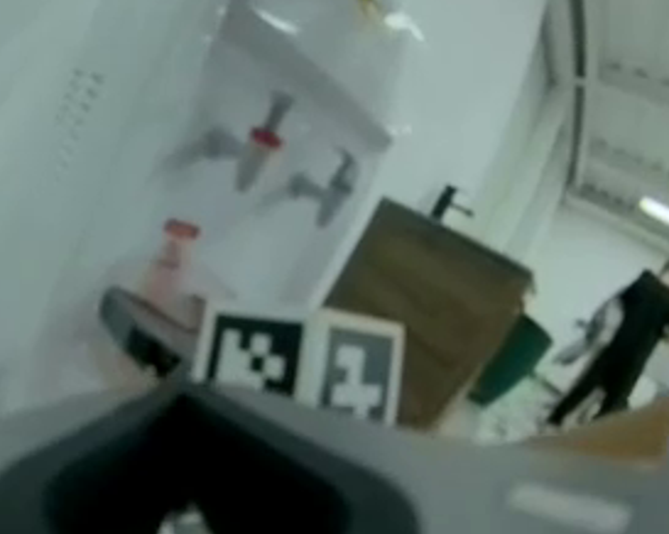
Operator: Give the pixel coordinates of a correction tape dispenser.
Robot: This photo doesn't show any correction tape dispenser.
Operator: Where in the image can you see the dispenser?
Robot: (251,104)
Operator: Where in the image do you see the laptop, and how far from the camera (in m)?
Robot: I can't tell, because I don't see any laptop.
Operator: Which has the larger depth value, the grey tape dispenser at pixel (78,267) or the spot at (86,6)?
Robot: I don't see a grey tape dispenser.
